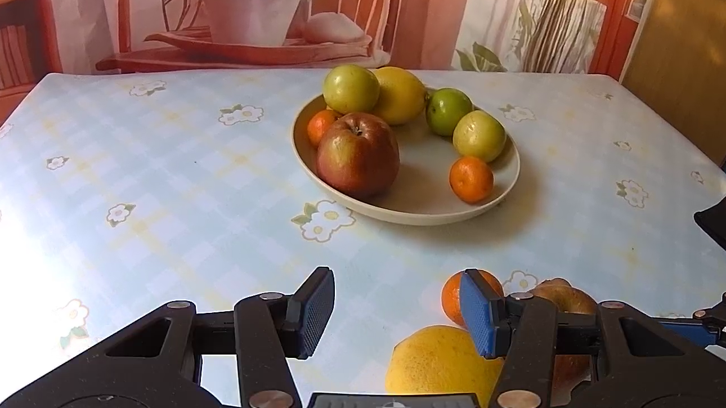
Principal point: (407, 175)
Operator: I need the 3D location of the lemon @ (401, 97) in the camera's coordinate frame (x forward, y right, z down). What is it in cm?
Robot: 37.5, 0.6, -7.0
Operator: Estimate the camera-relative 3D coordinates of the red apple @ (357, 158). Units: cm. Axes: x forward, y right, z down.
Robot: 28.6, -2.5, -1.2
